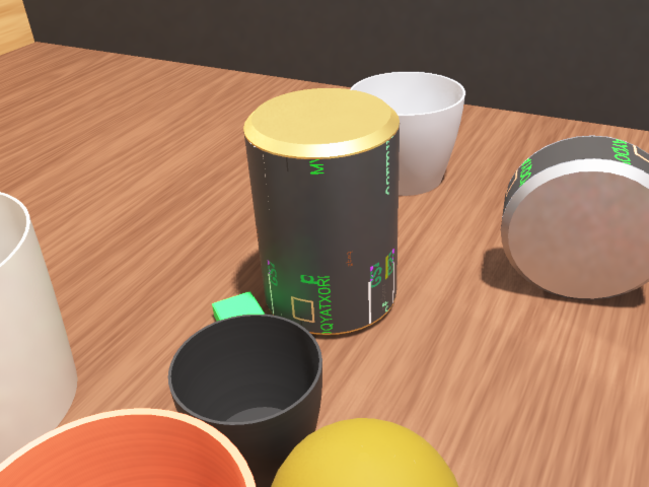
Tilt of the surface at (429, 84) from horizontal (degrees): 86
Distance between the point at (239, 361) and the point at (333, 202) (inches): 3.2
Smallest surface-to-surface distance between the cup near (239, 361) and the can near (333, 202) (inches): 1.8
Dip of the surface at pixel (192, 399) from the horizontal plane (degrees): 81
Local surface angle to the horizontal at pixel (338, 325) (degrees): 90
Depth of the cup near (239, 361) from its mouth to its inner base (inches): 1.9
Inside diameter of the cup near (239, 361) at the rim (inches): 2.2
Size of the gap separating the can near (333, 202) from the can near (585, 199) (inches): 2.2
